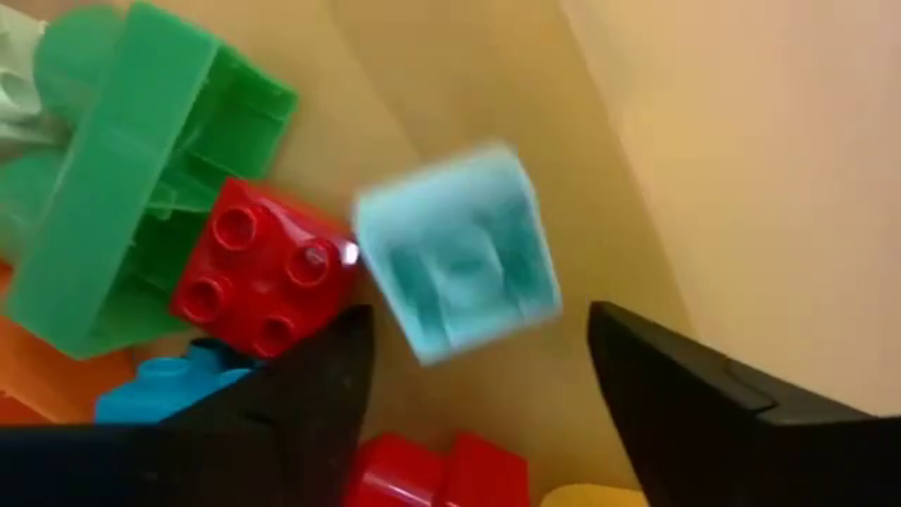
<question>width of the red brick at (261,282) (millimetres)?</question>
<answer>31</answer>
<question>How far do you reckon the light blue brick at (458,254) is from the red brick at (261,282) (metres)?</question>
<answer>0.041</answer>
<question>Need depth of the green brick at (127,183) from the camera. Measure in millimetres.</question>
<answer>82</answer>
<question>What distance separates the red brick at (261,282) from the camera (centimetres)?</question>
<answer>9.3</answer>
